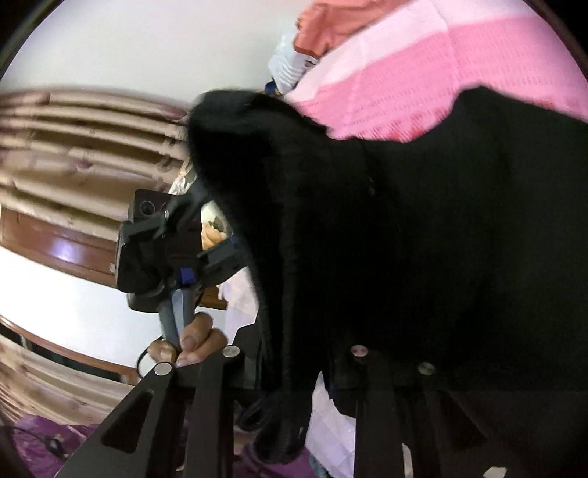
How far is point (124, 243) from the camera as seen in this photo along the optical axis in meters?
0.12

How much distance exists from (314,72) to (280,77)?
11.8 cm

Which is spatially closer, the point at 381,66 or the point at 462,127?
the point at 462,127

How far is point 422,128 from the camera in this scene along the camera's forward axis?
14.8 cm

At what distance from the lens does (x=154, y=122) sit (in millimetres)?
787

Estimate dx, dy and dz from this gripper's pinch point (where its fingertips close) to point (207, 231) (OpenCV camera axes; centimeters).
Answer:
(-24.0, -8.9, 47.7)

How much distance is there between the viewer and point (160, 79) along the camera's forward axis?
0.64 metres

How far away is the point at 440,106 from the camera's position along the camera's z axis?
131mm

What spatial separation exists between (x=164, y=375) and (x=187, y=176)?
77.1 cm

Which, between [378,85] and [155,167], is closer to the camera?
[378,85]

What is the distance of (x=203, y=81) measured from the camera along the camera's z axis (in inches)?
26.64

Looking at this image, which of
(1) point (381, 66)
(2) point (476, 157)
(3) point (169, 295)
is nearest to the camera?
(2) point (476, 157)

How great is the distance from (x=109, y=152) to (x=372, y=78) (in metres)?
1.10

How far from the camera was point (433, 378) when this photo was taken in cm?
5.8

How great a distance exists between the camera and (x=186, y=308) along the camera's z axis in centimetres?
17.3

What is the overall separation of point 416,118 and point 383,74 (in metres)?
0.11

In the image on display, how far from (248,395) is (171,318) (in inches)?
5.56

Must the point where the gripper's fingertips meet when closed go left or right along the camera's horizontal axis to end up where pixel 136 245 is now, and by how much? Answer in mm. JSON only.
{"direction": "left", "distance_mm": 109}

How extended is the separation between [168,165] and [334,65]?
86.7 centimetres

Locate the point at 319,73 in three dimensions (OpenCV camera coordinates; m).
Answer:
(0.053, -0.347, 0.347)

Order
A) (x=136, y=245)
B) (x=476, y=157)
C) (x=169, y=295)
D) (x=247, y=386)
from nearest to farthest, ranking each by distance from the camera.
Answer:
(x=247, y=386)
(x=476, y=157)
(x=136, y=245)
(x=169, y=295)

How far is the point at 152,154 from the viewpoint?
0.83m

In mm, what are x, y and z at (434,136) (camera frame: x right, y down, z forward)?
(94, -75, 115)

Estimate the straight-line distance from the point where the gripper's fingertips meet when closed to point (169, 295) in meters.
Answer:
0.12

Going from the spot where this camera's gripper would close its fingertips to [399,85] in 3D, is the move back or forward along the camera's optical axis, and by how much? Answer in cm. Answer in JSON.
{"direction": "forward", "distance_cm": 4.6}

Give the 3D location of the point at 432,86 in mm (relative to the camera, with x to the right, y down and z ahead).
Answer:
(128, -150, 138)
